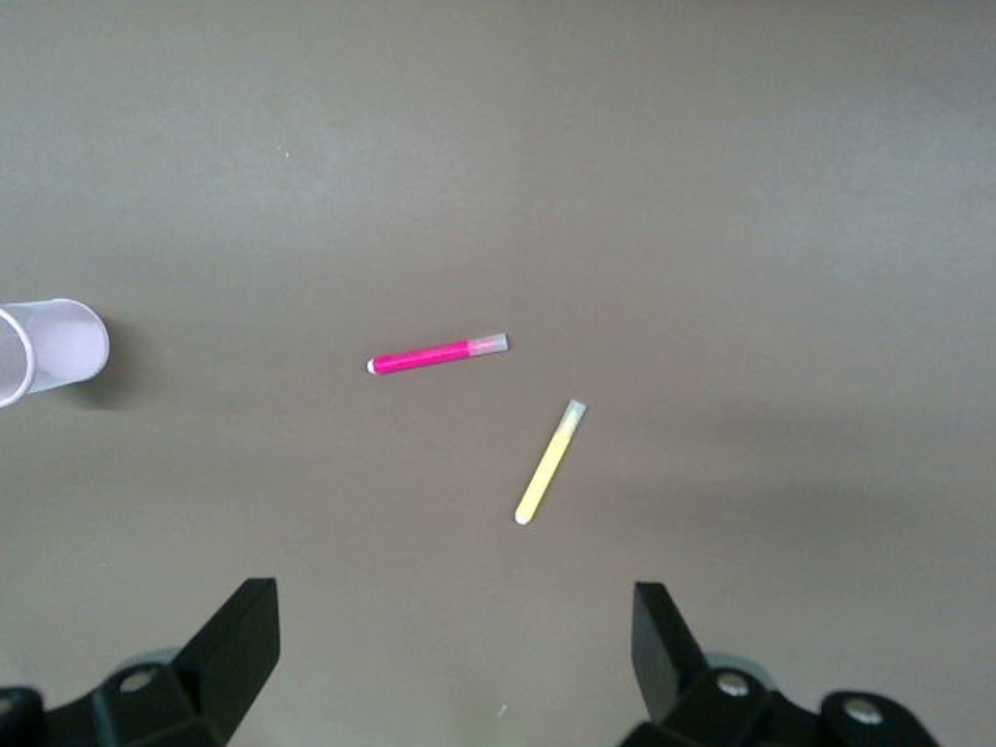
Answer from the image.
[request] Is the straight-line separation between the magenta pen near column 439, row 357 and the gripper's fingertips at most 23 cm?
[reply] No
[request] Quick check: is the hand left or right of the yellow pen near column 550, row 462 in the frame?
[reply] Left
